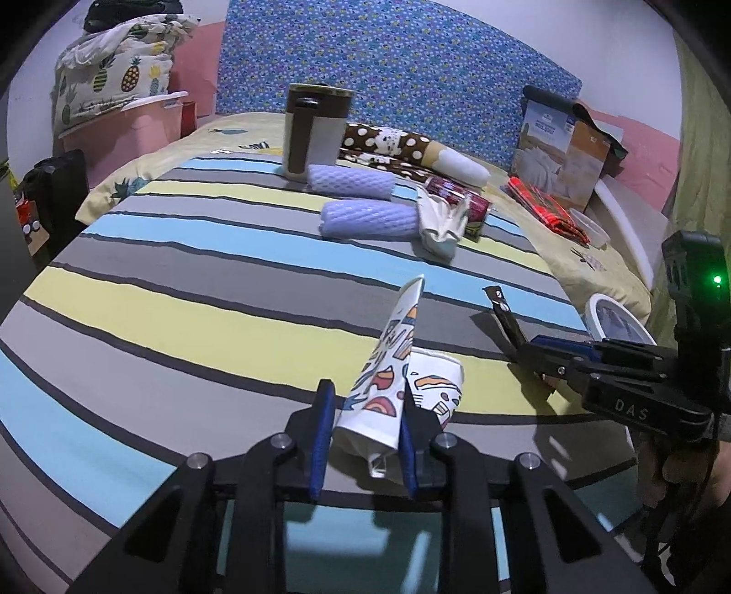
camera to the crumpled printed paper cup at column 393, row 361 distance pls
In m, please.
About 0.107 meters
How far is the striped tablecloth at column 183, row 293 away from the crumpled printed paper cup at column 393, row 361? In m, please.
About 0.149 meters
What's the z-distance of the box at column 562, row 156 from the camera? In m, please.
About 0.851 meters
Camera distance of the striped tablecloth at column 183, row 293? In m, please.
About 0.164 meters
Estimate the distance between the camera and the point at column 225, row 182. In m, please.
About 0.303 meters
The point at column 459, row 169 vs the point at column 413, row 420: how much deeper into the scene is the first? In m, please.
About 0.570 meters
